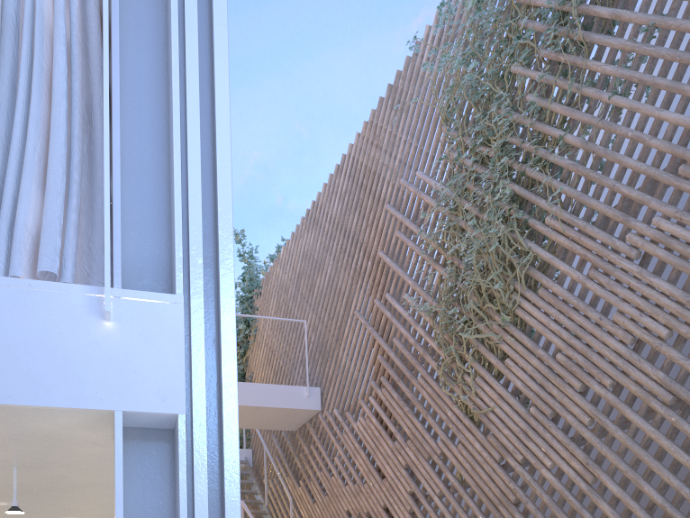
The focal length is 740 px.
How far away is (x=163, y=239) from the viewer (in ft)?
3.83

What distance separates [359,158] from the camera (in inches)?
209

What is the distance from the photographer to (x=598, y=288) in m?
2.83

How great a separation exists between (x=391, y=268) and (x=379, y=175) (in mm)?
662

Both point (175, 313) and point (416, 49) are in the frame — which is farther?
point (416, 49)

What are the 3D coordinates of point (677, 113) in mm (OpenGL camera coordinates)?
(1092, 440, -2797)

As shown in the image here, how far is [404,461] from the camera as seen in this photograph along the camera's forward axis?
12.8 ft

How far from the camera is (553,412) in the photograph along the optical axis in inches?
114

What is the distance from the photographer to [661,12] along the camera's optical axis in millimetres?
3026

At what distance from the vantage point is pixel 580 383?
2.80 m

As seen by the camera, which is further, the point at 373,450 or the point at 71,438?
the point at 373,450

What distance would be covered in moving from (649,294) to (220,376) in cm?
195

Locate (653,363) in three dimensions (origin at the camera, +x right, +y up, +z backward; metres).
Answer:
(1.05, -0.33, -2.59)

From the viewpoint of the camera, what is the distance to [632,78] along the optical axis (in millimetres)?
2956

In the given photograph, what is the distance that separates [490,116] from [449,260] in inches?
26.3

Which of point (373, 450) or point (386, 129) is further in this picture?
point (386, 129)

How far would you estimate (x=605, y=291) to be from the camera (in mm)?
2801

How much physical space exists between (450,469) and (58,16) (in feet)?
9.14

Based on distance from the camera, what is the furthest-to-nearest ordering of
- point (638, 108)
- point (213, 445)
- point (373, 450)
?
point (373, 450)
point (638, 108)
point (213, 445)

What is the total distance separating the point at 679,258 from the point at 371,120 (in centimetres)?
296

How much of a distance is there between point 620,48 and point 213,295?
2389mm

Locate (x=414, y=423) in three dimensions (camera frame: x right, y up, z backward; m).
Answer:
(0.36, -0.81, -3.87)

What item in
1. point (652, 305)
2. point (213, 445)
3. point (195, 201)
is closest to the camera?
point (213, 445)
